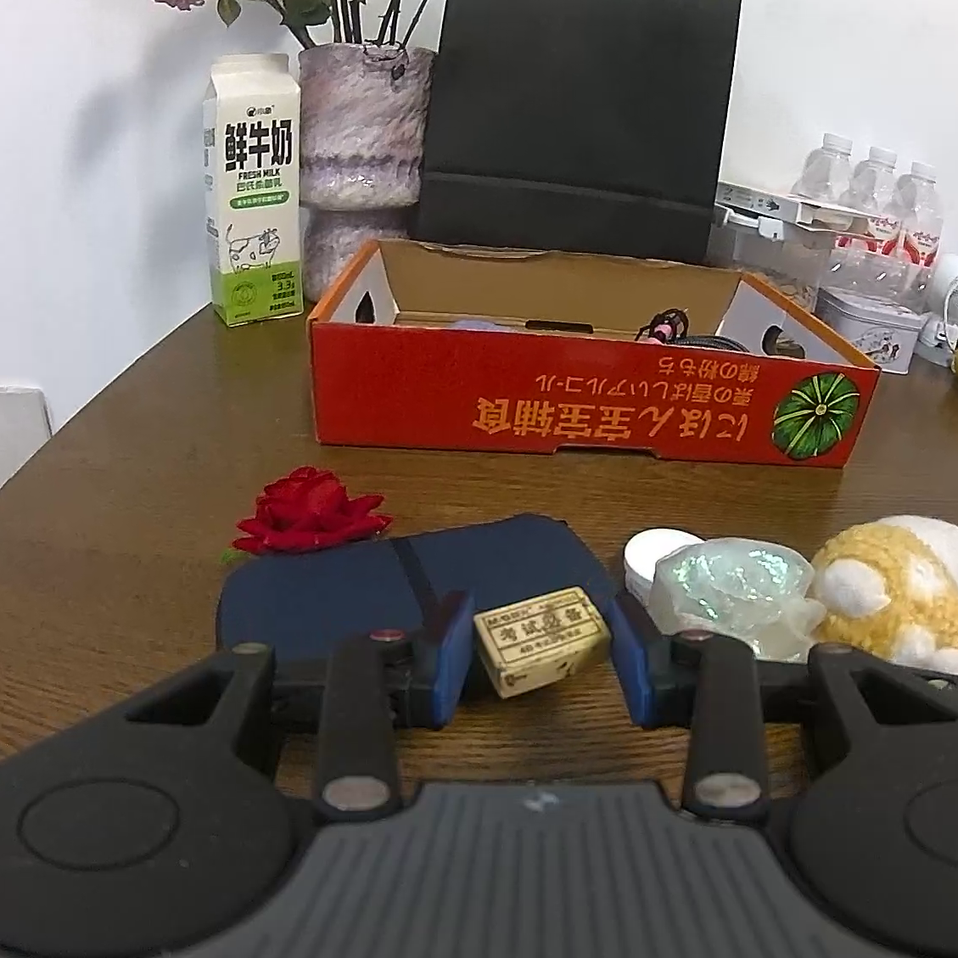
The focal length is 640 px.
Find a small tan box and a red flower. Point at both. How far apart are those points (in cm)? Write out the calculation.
Small tan box: at (542, 637), depth ≈ 14.7 cm
Red flower: at (316, 512), depth ≈ 22.8 cm
Gap in the image plane ≈ 8.8 cm
Depth gap = 22.8 − 14.7 = 8.1 cm
Total distance = √(gap in the image plane² + depth gap²) = √(8.8² + 8.1²) = 12.0 cm
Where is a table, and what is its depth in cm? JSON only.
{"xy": [125, 500], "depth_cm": 26.8}
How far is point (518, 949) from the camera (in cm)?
3.9
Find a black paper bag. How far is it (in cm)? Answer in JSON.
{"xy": [579, 109], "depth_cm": 47.6}
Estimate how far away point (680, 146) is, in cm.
48.4
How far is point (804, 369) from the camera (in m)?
0.334
